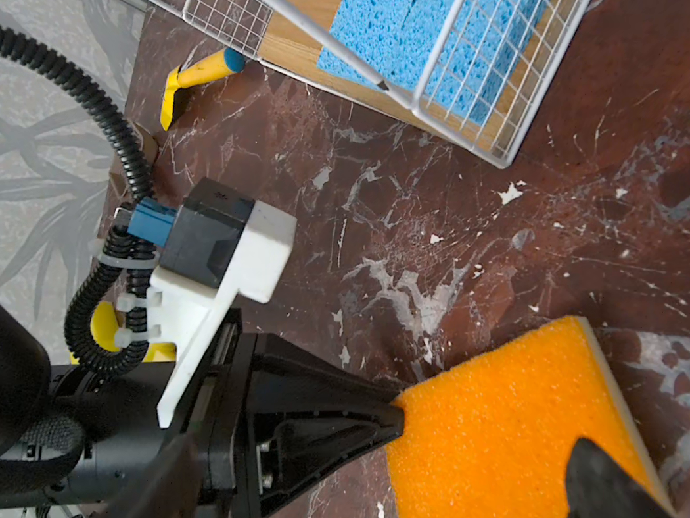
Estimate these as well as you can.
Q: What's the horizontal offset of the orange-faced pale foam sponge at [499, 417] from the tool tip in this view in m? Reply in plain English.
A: The TCP must translate sideways to align with the orange-faced pale foam sponge, by 0.055 metres to the right.
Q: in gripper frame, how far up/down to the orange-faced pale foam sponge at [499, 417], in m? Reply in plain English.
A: In the gripper's own frame, the vertical correction needed to align with the orange-faced pale foam sponge at [499, 417] is 0.075 metres down.
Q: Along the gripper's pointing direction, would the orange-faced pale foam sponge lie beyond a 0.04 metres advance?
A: Yes
